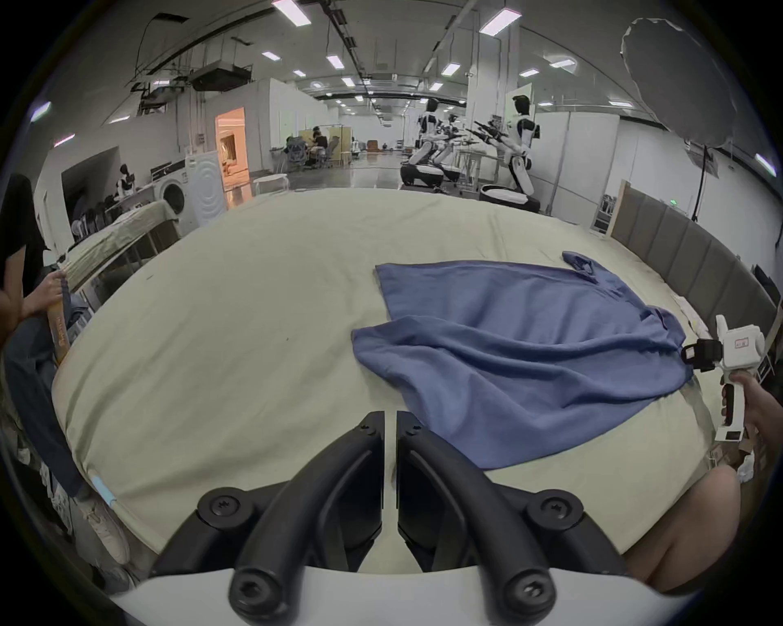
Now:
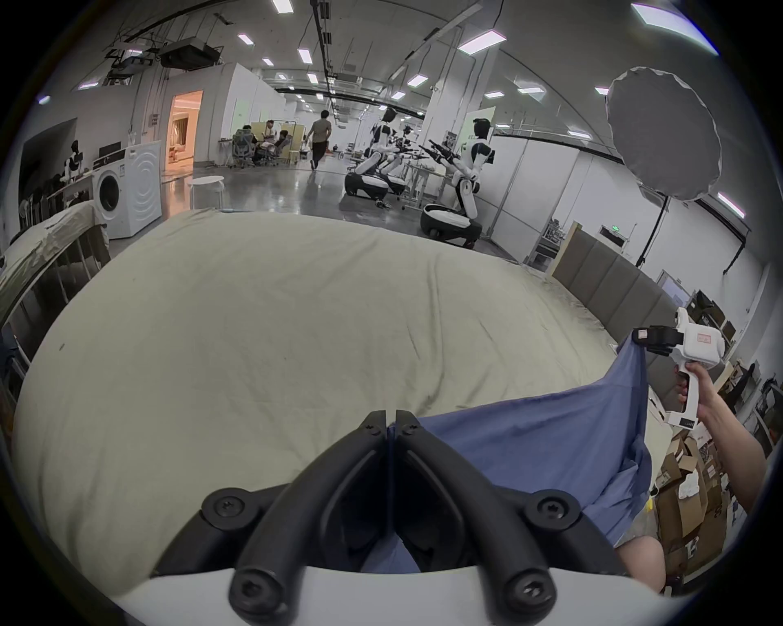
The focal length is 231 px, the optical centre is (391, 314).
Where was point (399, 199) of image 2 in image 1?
[456, 186]
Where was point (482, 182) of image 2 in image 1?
[534, 159]
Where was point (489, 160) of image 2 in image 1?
[536, 135]
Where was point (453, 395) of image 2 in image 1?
[522, 285]
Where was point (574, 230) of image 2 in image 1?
[624, 188]
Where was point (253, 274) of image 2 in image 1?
[339, 218]
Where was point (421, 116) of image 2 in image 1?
[463, 104]
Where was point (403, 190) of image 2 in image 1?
[459, 177]
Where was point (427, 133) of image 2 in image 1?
[472, 117]
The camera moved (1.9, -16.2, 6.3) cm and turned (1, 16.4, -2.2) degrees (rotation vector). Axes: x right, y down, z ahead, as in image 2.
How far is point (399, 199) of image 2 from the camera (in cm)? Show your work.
Match in image 1: (456, 186)
Lens distortion: too large to triangulate
Estimated depth ≈ 415.3 cm
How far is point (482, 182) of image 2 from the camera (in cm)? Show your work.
Match in image 1: (534, 159)
Lens distortion: too large to triangulate
Estimated depth ≈ 355.7 cm
